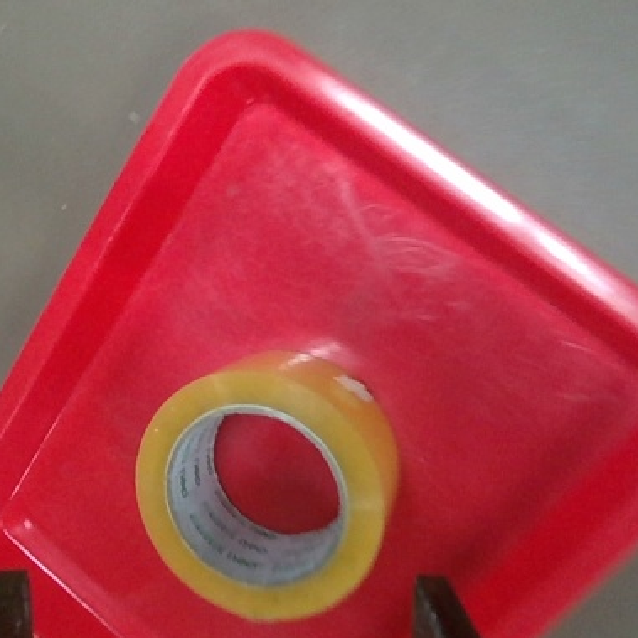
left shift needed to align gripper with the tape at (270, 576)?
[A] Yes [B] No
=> B
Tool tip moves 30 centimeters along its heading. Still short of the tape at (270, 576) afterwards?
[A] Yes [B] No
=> B
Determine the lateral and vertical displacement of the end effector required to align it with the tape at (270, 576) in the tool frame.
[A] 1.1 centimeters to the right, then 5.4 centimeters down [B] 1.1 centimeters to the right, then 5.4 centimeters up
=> A
